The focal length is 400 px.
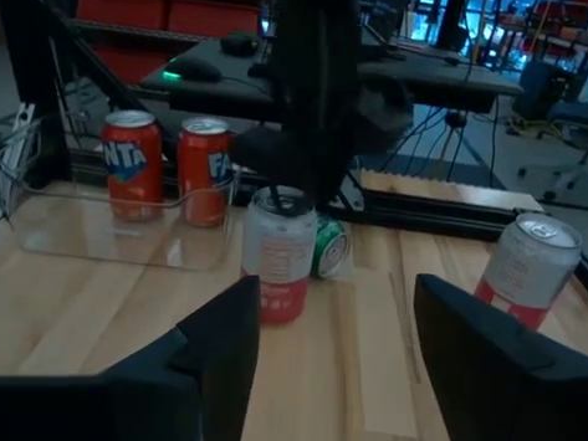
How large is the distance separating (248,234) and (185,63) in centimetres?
67.1

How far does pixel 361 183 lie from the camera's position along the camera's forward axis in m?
0.628

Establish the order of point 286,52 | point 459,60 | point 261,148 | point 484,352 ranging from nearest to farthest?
point 484,352 → point 286,52 → point 261,148 → point 459,60

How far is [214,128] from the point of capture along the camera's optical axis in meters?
0.464

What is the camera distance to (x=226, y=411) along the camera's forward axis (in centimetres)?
7.3

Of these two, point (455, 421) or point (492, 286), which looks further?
point (492, 286)

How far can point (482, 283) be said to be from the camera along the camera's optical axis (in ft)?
1.301

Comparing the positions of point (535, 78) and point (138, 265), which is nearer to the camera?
point (138, 265)

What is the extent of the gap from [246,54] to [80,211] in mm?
804

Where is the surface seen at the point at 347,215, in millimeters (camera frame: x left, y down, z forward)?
(-74, -7, 564)

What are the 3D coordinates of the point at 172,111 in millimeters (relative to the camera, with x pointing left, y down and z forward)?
(265, -238, 872)

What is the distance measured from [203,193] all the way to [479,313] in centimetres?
42.5

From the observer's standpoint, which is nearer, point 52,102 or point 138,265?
point 138,265

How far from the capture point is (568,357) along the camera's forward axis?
62 millimetres

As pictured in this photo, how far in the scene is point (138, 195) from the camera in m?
0.481

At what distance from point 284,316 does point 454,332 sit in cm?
31.8

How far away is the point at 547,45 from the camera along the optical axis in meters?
4.002

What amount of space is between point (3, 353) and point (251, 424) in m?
0.213

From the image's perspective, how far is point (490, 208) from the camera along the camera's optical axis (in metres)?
0.627

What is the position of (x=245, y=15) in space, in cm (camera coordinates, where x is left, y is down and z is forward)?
(28.7, -120.7, 236.3)

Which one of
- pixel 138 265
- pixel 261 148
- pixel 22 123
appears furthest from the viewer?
pixel 22 123

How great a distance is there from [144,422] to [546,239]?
0.385m

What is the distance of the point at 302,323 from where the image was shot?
39.4 cm
